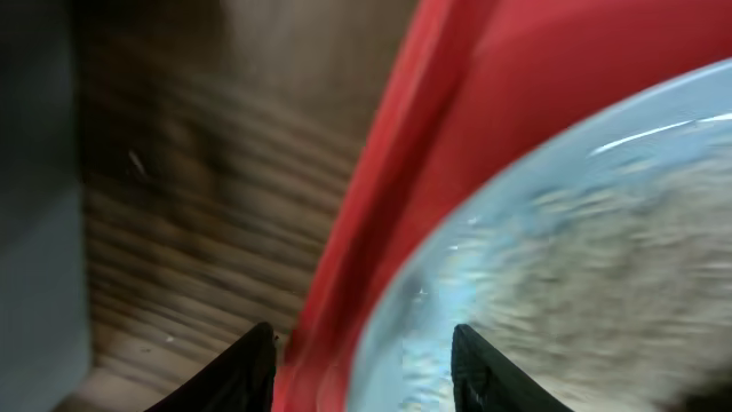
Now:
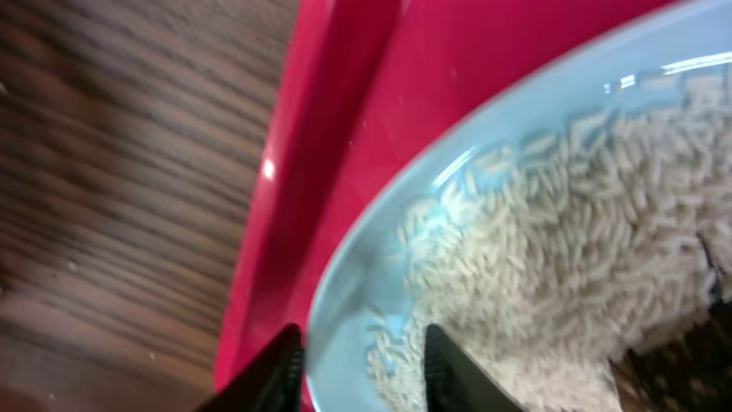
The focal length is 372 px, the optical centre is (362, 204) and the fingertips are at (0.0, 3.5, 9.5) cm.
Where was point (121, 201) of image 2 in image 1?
[229, 269]
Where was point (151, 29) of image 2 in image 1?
[286, 115]
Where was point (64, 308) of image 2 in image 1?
[148, 383]
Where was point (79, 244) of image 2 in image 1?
[181, 316]
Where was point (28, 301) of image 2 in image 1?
[112, 378]
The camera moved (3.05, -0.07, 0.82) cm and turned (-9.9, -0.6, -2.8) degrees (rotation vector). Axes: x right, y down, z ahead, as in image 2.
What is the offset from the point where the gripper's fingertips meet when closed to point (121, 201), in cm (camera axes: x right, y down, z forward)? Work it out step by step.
Match in image 1: (229, 269)
Lens distortion: small
Without the rotation = (229, 269) rotated by (9.9, 0.6, 2.8) degrees = (234, 198)
Shift in x = 234 − 121 = 113 px
Pixels from centre = 234 − 362 = -128 px
Depth = (focal length × move right − pixels from centre × move ahead) ÷ shift = (372 × 3.05 − (-128) × 0.82) ÷ 113 = (1134.6 − (-104.96)) ÷ 113 = 1239.56 ÷ 113 = 11.0 cm
Right of the camera = (x − centre x) × depth ÷ focal length = (121 − 362) × 11.0 ÷ 372 = -7.1 cm
Down from the camera = (y − centre y) × depth ÷ focal length = (201 − 204) × 11.0 ÷ 372 = -0.1 cm
Offset = (right, down, depth) − fingertips = (-7.1, -0.1, 11.0) − (0.0, 3.5, 9.5) = (-7.1, -3.6, 1.5) cm
Between the fingers? no
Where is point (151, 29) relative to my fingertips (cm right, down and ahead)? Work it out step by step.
Match in image 1: (286, 115)
Lens distortion: small
Without the rotation = (286, 115) rotated by (9.9, 0.6, 2.8) degrees = (292, 40)
Shift in x = 292 − 151 = 141 px
Pixels from centre = 292 − 362 = -70 px
Depth = (focal length × move right − pixels from centre × move ahead) ÷ shift = (372 × 3.05 − (-70) × 0.82) ÷ 141 = (1134.6 − (-57.4)) ÷ 141 = 1192 ÷ 141 = 8.5 cm
Right of the camera = (x − centre x) × depth ÷ focal length = (151 − 362) × 8.5 ÷ 372 = -4.8 cm
Down from the camera = (y − centre y) × depth ÷ focal length = (29 − 204) × 8.5 ÷ 372 = -4.0 cm
Offset = (right, down, depth) − fingertips = (-4.8, -4.0, 8.5) − (0.0, 3.5, 9.5) = (-4.8, -7.5, -1.0) cm
Between the fingers? no
